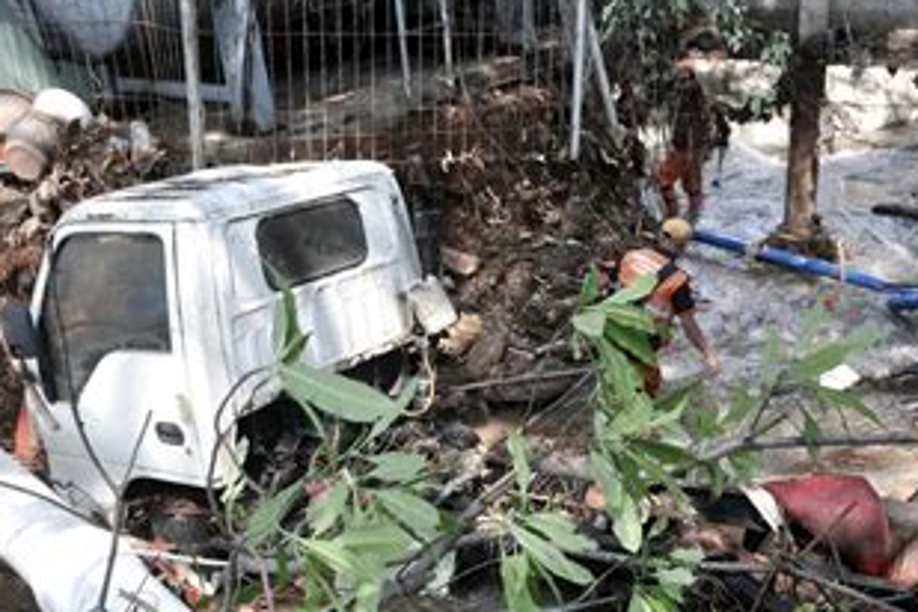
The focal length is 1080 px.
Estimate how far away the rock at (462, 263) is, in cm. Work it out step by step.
Endpoints: (439, 254), (480, 266)
Physical span ~ 33.2 cm
Span in pixels = sqrt((480 - 439)**2 + (266 - 254)**2) = 43 px
Depth = focal length * physical span / span in pixels = 1080 * 33.2 / 43 = 833.9 cm
